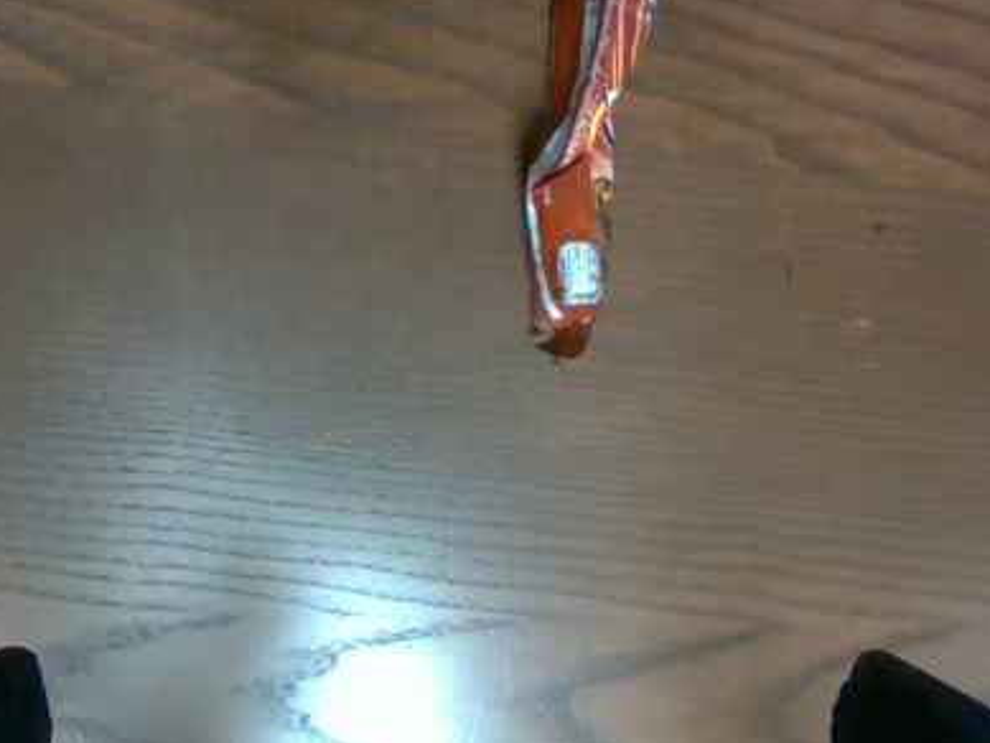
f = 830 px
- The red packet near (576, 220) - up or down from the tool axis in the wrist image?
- In the camera picture, the vertical way to aim at the red packet near (576, 220) is up.
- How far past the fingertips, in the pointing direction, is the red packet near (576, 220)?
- Measured along the approach axis, the fingertips are short of the red packet near (576, 220) by 0.182 m.
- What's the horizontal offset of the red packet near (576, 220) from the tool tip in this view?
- The sideways correction needed to align the end effector with the red packet near (576, 220) is 0.042 m right.
